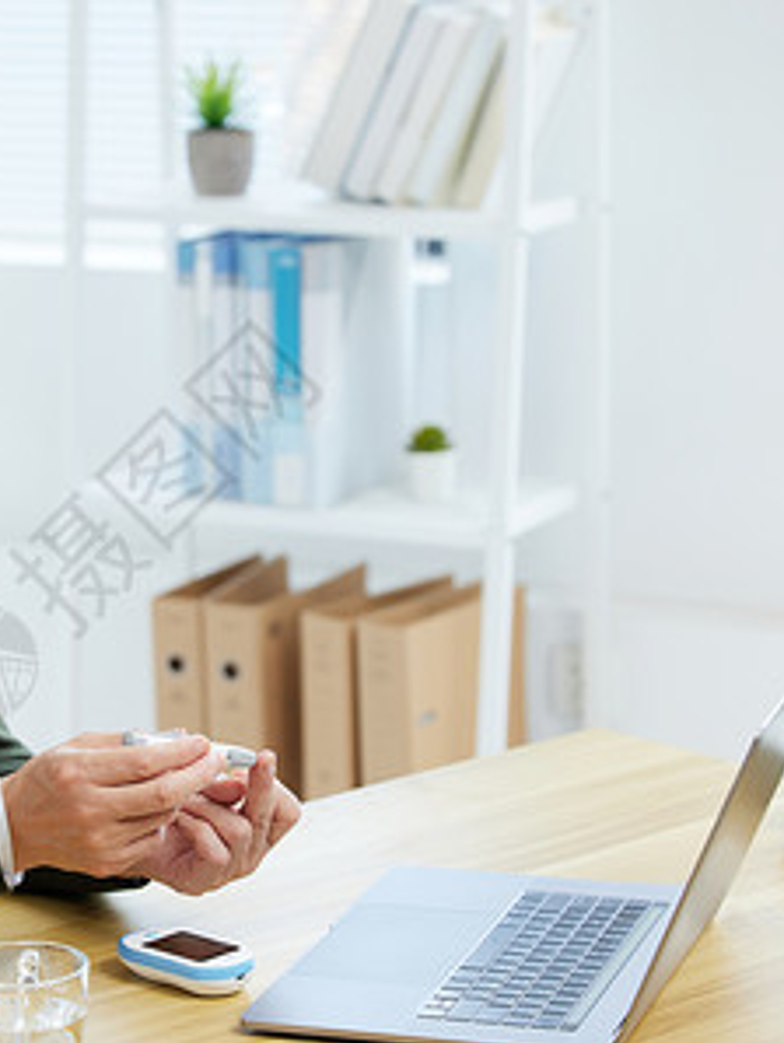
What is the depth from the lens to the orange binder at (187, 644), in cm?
302.9
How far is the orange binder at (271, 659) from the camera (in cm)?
300.0
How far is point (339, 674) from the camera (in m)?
2.938
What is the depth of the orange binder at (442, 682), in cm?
289.5
